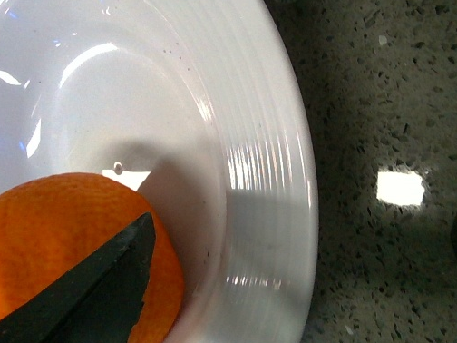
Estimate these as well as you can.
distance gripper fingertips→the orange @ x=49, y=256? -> 0.069 m
